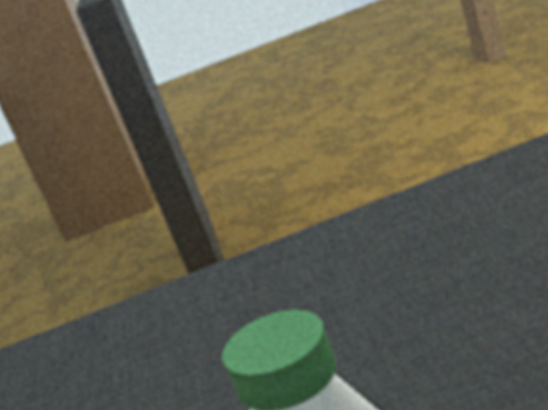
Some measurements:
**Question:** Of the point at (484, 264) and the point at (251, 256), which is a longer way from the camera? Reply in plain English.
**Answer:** Of the two, the point at (484, 264) and the point at (251, 256), the farther is the point at (251, 256).

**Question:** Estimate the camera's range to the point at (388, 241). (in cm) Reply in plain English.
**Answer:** The distance from the camera to the point at (388, 241) is 65.6cm.

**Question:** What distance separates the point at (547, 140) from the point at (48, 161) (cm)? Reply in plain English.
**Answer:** The point at (547, 140) and the point at (48, 161) sit about 233.6cm from each other.

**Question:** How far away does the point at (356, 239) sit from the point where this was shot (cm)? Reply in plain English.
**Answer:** Along the camera's viewing axis, the point at (356, 239) is 67.7cm out.

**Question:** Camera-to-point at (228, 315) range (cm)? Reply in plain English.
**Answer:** The point at (228, 315) appears at a camera distance of 63.3cm.

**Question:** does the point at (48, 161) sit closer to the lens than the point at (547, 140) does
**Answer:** no

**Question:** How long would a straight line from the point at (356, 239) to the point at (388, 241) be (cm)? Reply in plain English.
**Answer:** A string stretched from the point at (356, 239) to the point at (388, 241) would measure 3.1cm.

